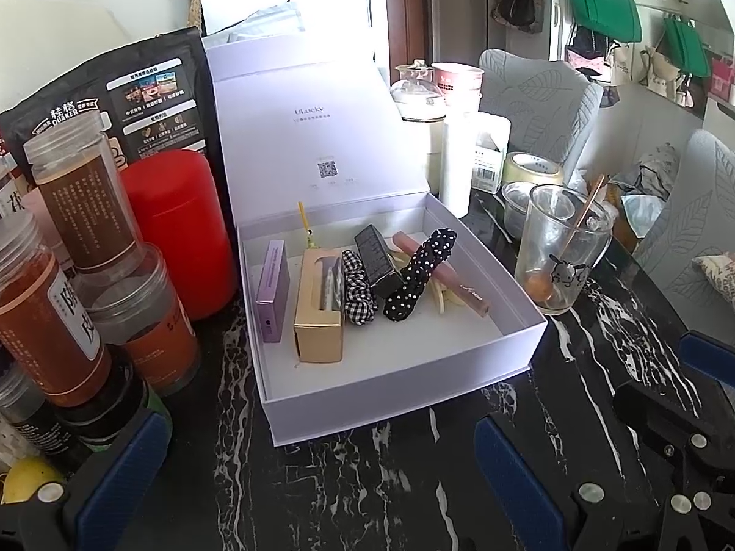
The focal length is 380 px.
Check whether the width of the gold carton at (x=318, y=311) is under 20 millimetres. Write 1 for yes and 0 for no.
0
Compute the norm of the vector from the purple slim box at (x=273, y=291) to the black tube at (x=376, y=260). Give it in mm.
101 millimetres
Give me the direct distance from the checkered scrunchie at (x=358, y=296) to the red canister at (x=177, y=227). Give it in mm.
164 millimetres
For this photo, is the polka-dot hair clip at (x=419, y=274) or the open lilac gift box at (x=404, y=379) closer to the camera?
the open lilac gift box
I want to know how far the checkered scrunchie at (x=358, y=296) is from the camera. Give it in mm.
324 millimetres
